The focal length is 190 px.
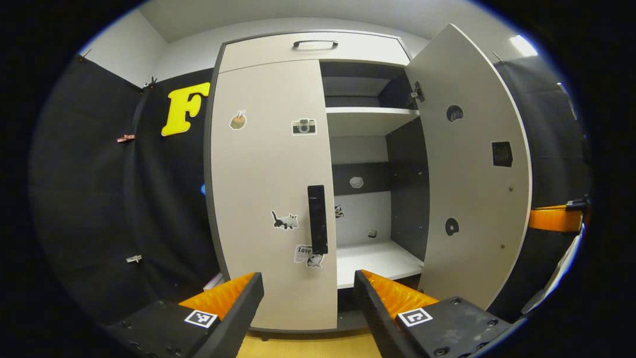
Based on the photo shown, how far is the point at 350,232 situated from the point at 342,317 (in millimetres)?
361

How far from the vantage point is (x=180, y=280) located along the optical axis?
0.67 m

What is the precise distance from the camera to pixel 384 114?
1.378ft

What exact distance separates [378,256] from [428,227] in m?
0.20

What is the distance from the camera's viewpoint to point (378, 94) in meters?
0.62

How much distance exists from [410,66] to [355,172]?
1.439 ft

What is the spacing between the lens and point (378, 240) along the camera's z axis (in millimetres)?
669

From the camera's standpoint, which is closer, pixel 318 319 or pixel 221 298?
pixel 221 298

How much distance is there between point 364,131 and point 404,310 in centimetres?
59.2

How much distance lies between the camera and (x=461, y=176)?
280 millimetres

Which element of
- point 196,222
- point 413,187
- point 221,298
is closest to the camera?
point 221,298

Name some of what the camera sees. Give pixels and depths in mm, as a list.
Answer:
- black vertical handle (317, 218): 330 mm
- pale grey shoe cabinet (313, 44): 376 mm

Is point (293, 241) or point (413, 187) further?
point (413, 187)

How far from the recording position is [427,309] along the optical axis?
0.06 metres

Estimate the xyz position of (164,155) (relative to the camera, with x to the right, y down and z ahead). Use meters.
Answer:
(-0.728, -0.138, 0.673)

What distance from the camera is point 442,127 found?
1.046ft

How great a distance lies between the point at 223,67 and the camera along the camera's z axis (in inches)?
14.11

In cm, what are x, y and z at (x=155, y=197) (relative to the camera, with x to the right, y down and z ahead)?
(-77.5, 9.1, 65.4)
